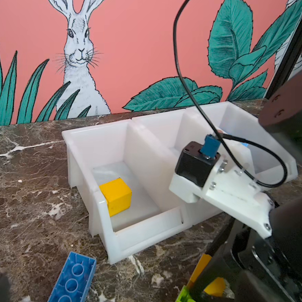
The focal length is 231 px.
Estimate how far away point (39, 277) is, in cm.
26.0
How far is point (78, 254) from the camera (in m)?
0.259
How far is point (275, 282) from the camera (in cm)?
16.3
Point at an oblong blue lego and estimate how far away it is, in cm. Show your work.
Pixel: (70, 298)
Opposite edges: (54, 286), (86, 298)
Size in pixels = √((86 - 54)² + (298 - 286)²) = 34 px
Physical size ≈ 3.5 cm
Depth = focal length · physical size / size in pixels = 231 · 3.5 / 34 = 23.8 cm
